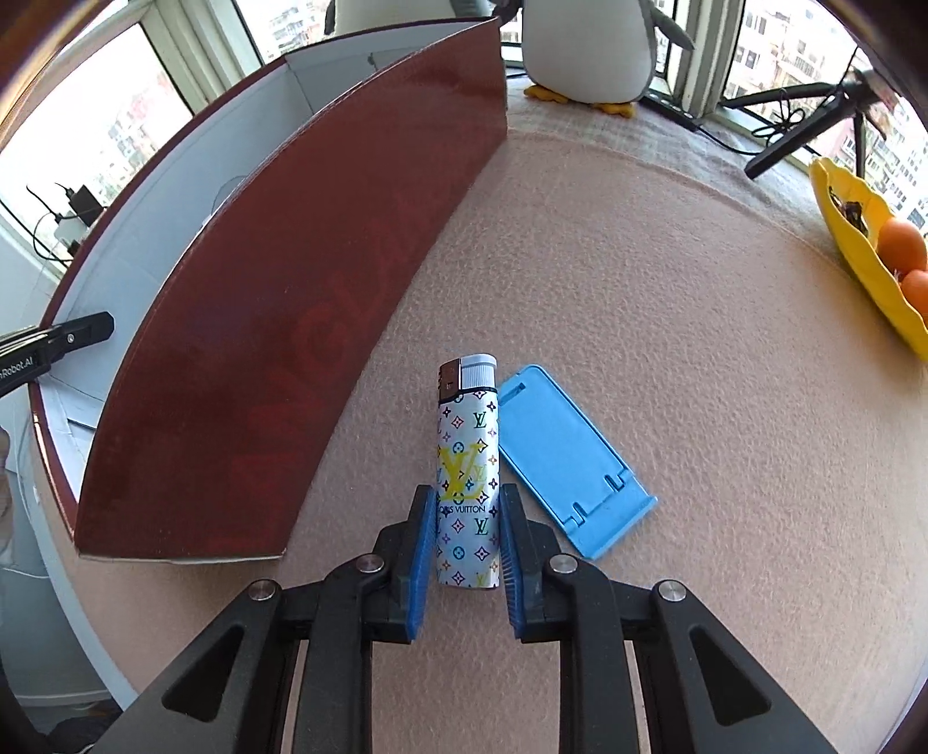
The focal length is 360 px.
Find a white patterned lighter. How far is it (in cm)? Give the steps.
Pixel: (468, 482)
Opposite edges: (437, 471), (499, 471)
Size in pixels = 499 - 437 = 62 px
Real size ≈ 2.1 cm
Depth = focal length * real size / size in pixels = 360 * 2.1 / 62 = 12.2 cm
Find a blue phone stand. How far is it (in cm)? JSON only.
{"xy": [572, 459], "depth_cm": 13.5}
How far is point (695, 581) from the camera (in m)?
0.12
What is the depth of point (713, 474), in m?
0.13
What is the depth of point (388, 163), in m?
0.12
